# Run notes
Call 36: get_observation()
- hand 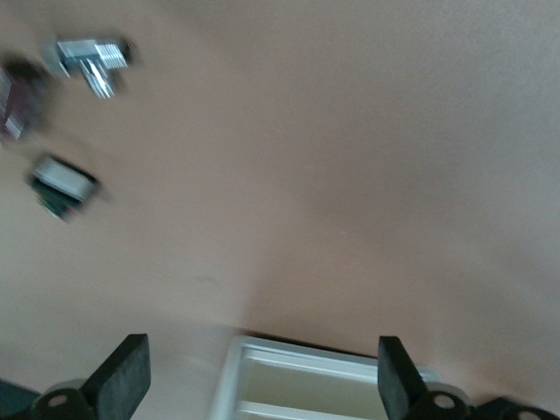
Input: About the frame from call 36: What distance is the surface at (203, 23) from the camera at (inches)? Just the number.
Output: 10.6
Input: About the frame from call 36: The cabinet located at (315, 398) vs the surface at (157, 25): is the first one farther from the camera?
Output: Yes
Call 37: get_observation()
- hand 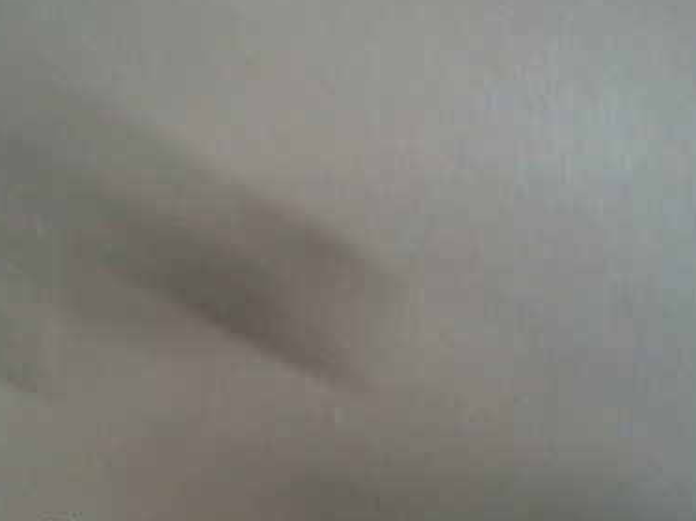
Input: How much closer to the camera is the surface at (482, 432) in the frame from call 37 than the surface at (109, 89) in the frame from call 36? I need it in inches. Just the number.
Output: 2.8
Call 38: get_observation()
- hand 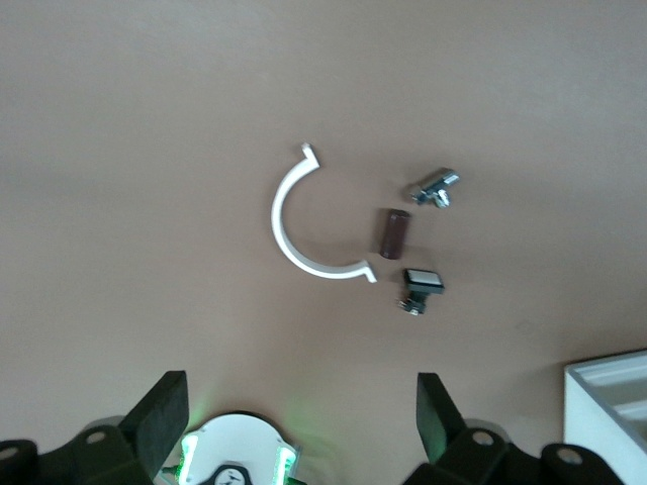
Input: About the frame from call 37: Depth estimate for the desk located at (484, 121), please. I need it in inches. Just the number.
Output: 7.7
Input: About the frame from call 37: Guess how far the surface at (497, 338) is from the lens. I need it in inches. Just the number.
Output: 8.5
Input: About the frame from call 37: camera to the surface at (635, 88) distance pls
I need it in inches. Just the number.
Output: 7.7
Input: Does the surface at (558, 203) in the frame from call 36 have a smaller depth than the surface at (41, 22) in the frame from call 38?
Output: Yes
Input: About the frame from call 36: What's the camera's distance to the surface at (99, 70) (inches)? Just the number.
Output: 11.1
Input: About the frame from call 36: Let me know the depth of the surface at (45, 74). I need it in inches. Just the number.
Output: 11.9
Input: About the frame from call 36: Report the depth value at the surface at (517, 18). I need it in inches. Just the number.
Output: 9.8
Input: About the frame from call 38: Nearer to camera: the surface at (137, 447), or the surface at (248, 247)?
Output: surface at (137, 447)
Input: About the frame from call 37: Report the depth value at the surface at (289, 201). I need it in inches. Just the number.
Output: 7.8
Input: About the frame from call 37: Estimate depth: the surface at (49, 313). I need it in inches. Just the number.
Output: 8.0
